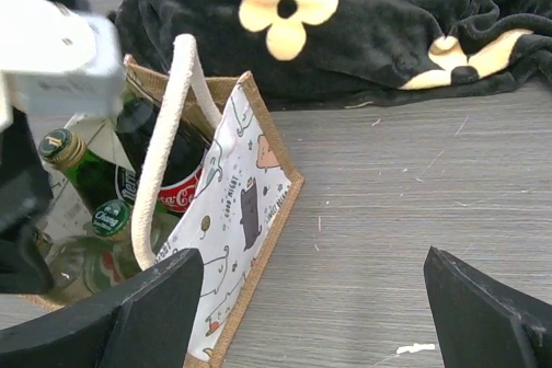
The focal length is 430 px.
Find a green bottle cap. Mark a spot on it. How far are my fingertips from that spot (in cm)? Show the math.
Where the fingertips would meet: pixel (311, 259), depth ≈ 14.9 cm
Green bottle cap: pixel (111, 218), depth ≈ 27.6 cm
Ahead = object depth - fingertip depth = 27.6 - 14.9 = 12.7 cm
Right of the fingertips ≈ -13.1 cm
Down from the fingertips ≈ -1.1 cm
Straight-line distance = √(ahead² + right² + down²) = √(12.7² + (-13.1)² + (-1.1)²) = 18.3 cm
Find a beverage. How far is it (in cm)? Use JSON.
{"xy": [135, 125], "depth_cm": 27.6}
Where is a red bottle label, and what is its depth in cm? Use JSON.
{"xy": [176, 197], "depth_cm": 32.3}
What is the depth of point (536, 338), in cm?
7.5
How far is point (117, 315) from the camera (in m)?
0.089
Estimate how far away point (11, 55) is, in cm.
16.4
